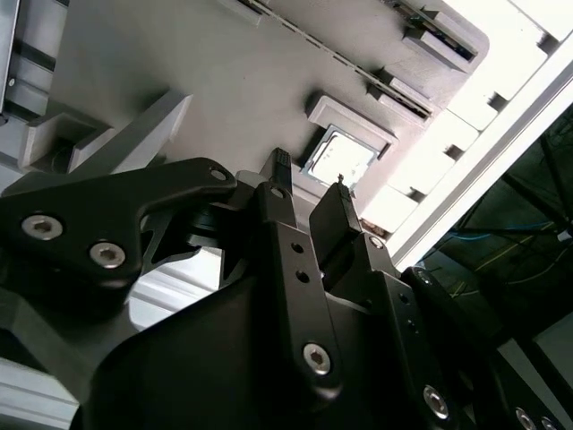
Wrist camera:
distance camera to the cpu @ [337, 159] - 8.9 inches
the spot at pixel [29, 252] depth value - 2.4 inches
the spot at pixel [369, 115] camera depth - 8.8 inches
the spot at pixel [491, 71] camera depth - 8.6 inches
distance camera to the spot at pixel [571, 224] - 34.2 inches
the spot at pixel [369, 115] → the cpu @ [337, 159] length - 1.3 inches
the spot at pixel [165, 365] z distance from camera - 2.3 inches
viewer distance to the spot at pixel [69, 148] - 8.7 inches
